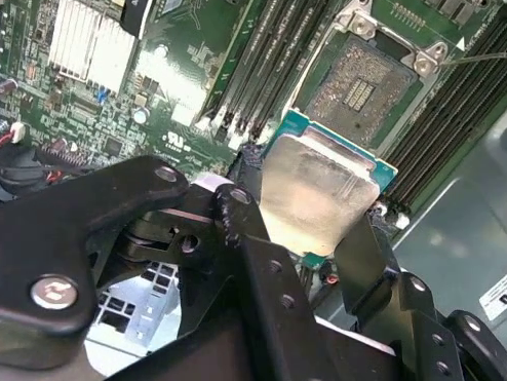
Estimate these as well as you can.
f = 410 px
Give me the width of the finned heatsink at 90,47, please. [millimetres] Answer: Best guess: 45 millimetres.
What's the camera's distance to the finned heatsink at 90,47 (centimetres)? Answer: Around 24.2 centimetres.
